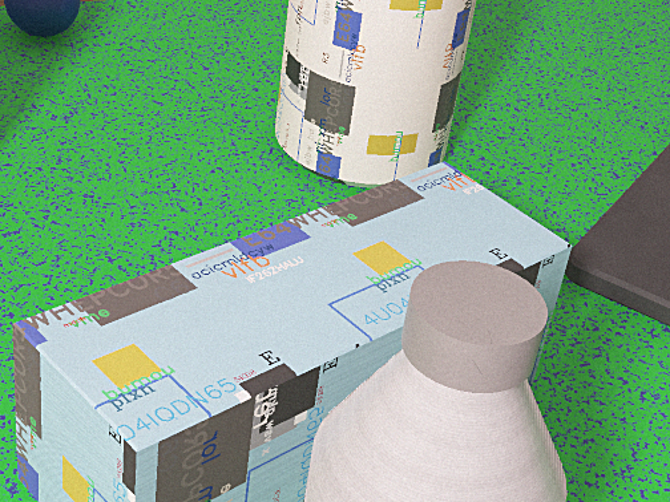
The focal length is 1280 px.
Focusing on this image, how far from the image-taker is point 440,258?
452 millimetres

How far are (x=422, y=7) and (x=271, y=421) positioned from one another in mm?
233

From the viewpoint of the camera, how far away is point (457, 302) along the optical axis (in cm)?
27.3

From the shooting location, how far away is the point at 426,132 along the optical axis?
0.60 m

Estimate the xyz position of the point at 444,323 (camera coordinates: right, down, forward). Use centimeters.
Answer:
(2.3, 1.5, 26.6)

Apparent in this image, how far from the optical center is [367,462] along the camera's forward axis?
0.28m

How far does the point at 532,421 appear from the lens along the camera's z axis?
285mm

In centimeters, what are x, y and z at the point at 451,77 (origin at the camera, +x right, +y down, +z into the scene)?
(5.4, -8.0, 59.4)

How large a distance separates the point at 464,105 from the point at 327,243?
0.27 meters

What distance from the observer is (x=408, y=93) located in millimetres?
581

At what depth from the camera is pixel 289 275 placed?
1.419 feet

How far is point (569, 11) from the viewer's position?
2.680ft

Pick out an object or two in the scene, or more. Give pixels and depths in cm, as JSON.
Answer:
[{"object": "jar", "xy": [378, 29], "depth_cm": 56.1}, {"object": "bottle", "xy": [430, 497], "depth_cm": 27.6}, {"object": "box", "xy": [237, 369], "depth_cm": 39.0}]
